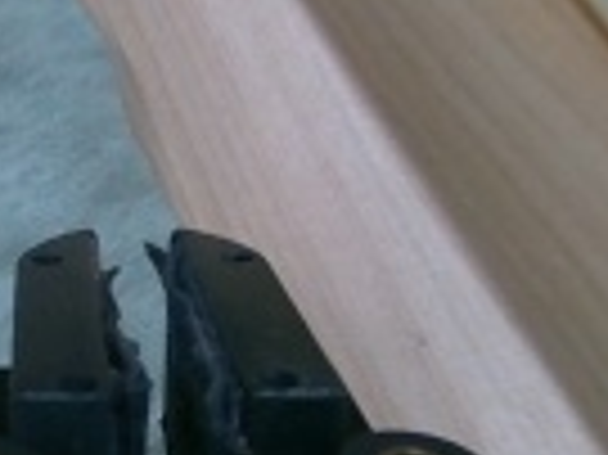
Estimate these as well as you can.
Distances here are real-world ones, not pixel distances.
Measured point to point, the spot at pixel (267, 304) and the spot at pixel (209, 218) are 96 mm apart.
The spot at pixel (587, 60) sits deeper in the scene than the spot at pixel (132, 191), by 37 mm.
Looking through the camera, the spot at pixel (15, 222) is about 149 mm away.
